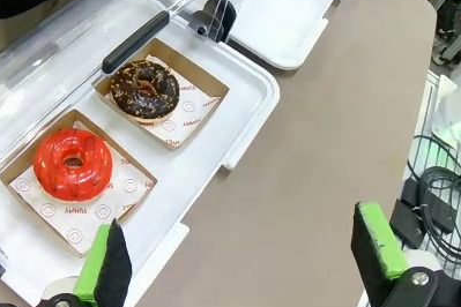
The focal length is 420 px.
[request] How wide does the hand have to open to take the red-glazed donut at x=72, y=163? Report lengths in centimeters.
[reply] Looks like 9.4 cm.
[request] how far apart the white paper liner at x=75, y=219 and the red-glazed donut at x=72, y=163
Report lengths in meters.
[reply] It's about 0.070 m.
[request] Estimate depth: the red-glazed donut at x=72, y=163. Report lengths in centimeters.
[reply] Looks like 48.9 cm.
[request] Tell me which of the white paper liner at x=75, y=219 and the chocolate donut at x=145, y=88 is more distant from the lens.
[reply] My answer is the chocolate donut.
